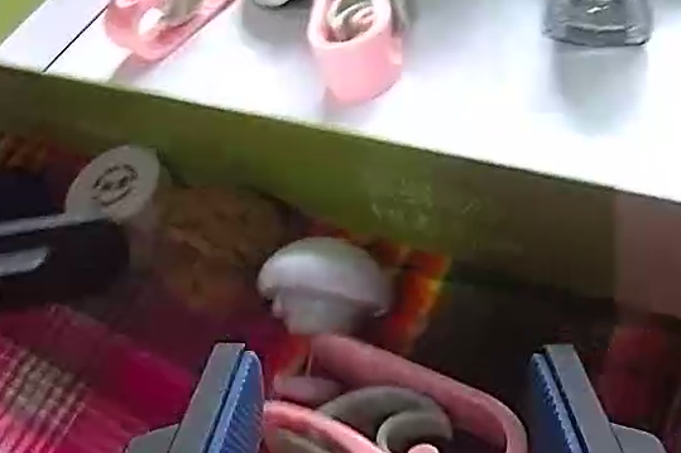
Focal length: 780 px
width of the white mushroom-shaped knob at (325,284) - 2cm
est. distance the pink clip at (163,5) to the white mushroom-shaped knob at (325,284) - 13cm
